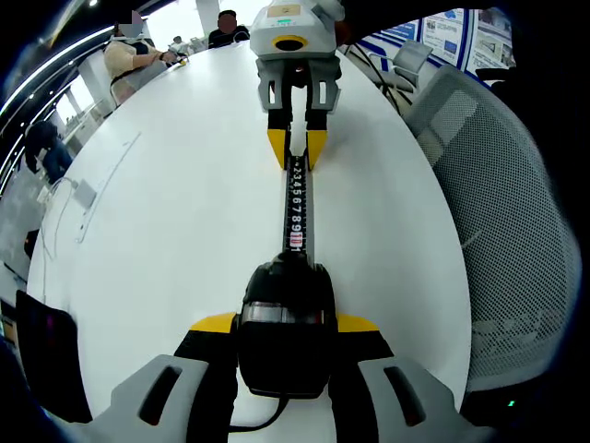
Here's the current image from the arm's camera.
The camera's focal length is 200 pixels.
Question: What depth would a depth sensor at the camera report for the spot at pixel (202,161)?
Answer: The distance from the camera to the spot at pixel (202,161) is 252 millimeters.

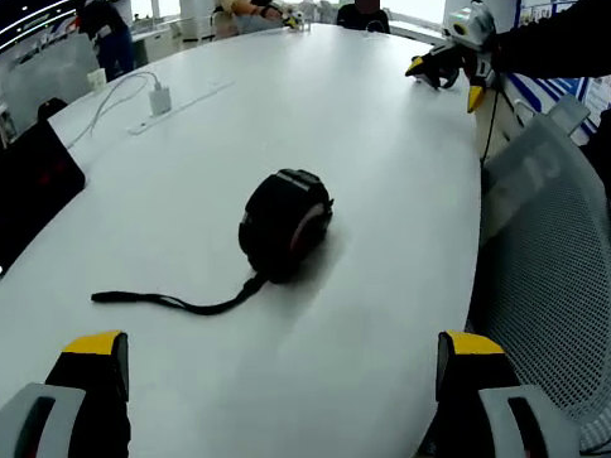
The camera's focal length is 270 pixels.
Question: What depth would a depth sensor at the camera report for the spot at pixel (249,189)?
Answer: The distance from the camera to the spot at pixel (249,189) is 327 millimeters.

